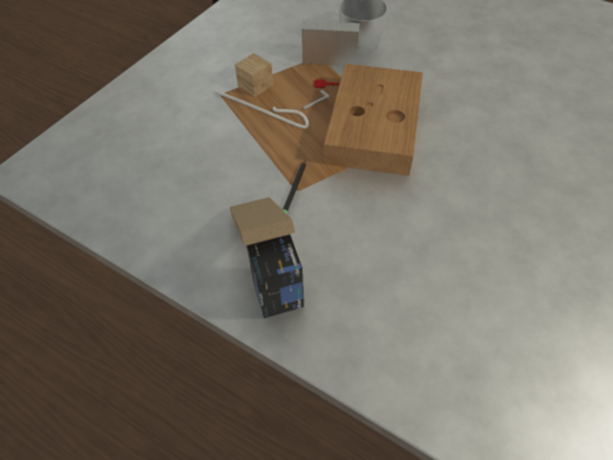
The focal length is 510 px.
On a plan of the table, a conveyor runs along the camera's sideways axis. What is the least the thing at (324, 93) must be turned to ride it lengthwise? 36°.
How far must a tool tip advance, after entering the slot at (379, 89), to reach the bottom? 0.004 m.
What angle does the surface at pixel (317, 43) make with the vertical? 0°.
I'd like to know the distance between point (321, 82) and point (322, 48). 0.071 m.
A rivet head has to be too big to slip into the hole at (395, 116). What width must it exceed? 0.033 m.
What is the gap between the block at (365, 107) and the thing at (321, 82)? 0.008 m.
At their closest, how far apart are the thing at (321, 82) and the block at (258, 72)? 0.079 m.
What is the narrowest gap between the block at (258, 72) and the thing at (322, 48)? 0.087 m.
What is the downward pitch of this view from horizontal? 53°.
